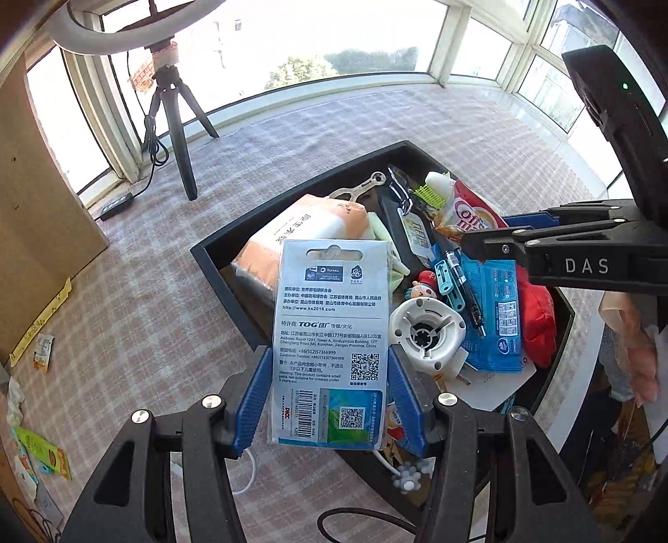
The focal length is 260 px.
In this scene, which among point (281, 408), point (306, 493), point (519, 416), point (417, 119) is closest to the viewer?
point (519, 416)

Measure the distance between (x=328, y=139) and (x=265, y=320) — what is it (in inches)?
12.11

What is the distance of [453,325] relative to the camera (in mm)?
164

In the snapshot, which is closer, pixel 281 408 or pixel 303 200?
pixel 281 408

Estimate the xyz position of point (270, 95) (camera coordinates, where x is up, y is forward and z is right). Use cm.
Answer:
(37.8, 40.5, -12.0)

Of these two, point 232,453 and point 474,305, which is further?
point 474,305

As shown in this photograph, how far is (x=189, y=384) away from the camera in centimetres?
20.9

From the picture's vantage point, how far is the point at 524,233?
96 mm

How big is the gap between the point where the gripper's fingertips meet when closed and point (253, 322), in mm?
91

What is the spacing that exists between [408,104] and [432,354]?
1.893ft

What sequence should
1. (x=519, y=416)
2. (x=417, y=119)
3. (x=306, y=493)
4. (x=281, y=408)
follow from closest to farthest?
(x=519, y=416)
(x=281, y=408)
(x=306, y=493)
(x=417, y=119)

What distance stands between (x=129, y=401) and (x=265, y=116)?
0.493 meters

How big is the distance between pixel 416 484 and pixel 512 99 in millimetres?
1470

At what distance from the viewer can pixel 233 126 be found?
0.378 meters

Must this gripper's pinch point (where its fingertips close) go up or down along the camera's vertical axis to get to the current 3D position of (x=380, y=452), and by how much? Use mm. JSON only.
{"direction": "down", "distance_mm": 109}

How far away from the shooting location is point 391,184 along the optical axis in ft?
0.965

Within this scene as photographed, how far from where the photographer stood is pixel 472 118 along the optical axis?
0.506m

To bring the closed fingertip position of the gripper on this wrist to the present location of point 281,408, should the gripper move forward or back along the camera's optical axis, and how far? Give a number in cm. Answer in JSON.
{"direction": "back", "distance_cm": 2.2}

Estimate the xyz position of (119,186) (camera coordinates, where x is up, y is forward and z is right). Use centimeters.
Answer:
(16.6, 30.5, -36.0)

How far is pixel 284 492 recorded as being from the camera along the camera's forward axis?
0.175 metres

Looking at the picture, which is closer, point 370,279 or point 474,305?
point 370,279

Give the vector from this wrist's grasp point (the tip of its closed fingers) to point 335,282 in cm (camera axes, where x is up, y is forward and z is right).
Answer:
(3.5, -1.0, 0.3)

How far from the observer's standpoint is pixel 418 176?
1.097ft

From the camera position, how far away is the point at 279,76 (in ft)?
1.287

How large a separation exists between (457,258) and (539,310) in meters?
0.100

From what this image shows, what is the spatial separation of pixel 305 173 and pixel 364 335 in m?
0.286

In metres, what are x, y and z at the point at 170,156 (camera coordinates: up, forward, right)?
(0.217, 0.339, -0.273)
